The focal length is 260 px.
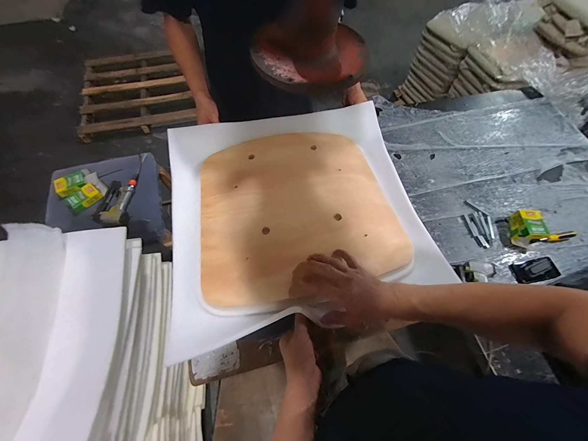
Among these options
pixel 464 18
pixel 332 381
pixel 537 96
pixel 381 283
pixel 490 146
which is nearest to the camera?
pixel 381 283

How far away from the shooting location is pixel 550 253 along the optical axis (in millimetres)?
995

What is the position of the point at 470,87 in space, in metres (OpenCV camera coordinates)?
(1.152, -0.867, 1.691)

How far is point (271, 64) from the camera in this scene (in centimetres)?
29.9

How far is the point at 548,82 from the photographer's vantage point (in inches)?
56.44

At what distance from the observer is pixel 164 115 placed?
7.134 feet

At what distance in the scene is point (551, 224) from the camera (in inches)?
41.94

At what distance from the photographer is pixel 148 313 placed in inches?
33.65

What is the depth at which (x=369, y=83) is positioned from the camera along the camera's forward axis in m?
2.542

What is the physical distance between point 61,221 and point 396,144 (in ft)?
4.959

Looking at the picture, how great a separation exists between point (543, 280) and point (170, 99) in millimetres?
2764

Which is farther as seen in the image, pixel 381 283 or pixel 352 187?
pixel 352 187

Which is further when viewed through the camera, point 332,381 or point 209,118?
point 332,381

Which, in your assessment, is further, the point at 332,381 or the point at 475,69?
the point at 475,69

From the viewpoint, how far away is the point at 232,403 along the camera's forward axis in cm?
116.2

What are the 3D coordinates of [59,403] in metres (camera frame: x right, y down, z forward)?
(-0.532, 0.417, 0.587)

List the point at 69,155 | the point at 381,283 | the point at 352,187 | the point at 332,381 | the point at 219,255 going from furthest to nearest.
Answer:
1. the point at 69,155
2. the point at 332,381
3. the point at 352,187
4. the point at 219,255
5. the point at 381,283

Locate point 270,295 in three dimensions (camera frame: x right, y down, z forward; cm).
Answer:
(-4.6, 15.0, 51.5)

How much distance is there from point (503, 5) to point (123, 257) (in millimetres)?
2582

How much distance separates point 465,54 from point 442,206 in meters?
1.257

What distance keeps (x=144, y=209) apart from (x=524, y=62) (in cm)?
210.9

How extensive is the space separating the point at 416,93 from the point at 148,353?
2.486 meters

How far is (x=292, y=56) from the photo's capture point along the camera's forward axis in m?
0.304
